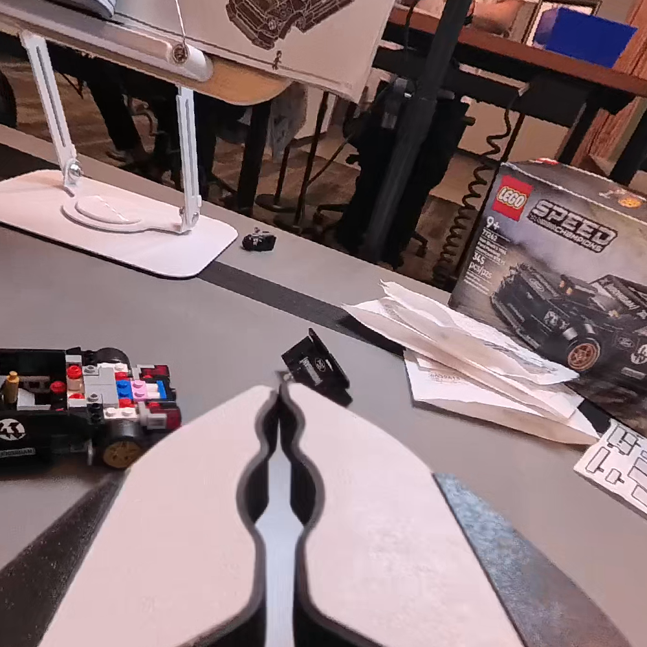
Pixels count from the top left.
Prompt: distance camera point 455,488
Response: 3.6 in

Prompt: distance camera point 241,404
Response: 4.5 in

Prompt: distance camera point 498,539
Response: 3.1 in

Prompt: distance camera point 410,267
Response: 113.6 in

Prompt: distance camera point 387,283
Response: 19.9 in

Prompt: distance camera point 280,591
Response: 8.3 in

